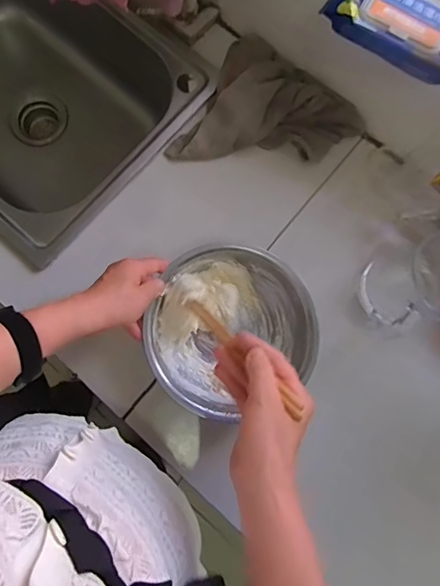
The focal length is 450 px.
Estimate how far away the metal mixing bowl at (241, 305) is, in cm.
57.1
